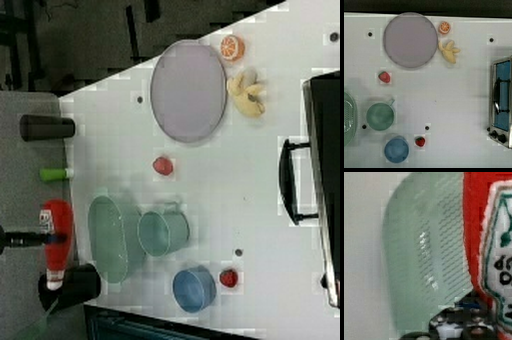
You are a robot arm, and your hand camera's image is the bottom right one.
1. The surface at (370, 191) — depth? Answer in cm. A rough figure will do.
Maybe 39 cm.
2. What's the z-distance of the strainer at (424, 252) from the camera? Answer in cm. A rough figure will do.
Its depth is about 40 cm.
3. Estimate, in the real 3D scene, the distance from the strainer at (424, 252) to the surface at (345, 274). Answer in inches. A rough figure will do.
About 4 in apart.
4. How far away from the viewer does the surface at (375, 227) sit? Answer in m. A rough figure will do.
I'd estimate 0.40 m.
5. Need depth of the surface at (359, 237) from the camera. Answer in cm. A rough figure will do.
The camera is 41 cm from the surface at (359, 237).
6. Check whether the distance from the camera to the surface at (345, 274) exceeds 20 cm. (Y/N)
Y
